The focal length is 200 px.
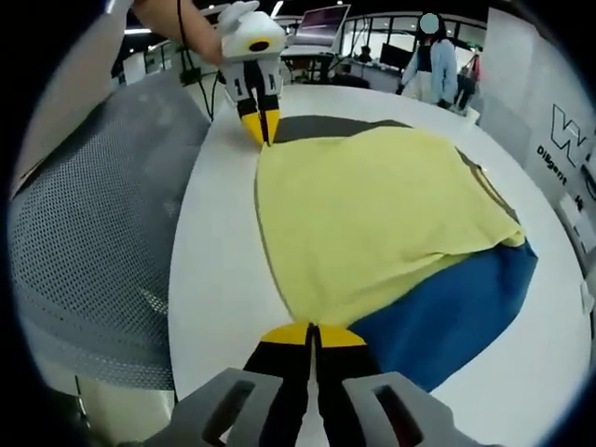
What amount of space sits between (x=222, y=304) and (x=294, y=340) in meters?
0.069

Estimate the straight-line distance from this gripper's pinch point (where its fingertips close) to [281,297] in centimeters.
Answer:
3.3

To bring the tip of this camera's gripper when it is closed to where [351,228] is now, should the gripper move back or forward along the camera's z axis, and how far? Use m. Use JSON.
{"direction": "forward", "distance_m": 0.045}

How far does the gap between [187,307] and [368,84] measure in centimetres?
276.5

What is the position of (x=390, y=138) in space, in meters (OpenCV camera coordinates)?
(0.130, -0.152, 0.271)

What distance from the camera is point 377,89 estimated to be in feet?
5.925

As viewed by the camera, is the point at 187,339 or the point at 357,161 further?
the point at 357,161

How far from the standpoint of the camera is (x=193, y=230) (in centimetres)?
16.4

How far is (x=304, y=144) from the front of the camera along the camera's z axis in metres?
0.255

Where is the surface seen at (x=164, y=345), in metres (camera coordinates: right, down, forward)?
(-0.118, 0.091, 0.108)

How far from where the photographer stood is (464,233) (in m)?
0.175

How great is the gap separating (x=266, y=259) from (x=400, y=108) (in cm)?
57.7

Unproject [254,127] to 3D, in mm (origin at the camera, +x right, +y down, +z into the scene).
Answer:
(-70, -135, 218)

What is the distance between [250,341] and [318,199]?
13.9 centimetres

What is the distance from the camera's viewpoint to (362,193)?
0.201 metres

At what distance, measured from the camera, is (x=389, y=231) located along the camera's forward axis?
17.3 cm

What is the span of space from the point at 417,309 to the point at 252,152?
258mm

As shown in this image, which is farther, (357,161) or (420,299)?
(357,161)

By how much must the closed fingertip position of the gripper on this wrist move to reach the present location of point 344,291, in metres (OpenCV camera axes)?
(0.014, -0.013, 0.010)

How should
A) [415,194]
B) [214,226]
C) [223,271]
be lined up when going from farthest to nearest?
[415,194] > [214,226] > [223,271]

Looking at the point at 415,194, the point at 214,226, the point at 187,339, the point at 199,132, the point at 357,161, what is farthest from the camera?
the point at 199,132

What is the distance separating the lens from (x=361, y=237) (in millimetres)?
167

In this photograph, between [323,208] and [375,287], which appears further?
[323,208]

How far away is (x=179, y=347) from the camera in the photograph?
10.3 cm

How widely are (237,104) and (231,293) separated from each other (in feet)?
0.724

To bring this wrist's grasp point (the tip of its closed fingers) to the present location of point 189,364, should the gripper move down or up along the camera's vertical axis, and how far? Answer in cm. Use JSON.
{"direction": "down", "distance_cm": 3.7}

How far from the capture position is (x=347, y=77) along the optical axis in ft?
6.599
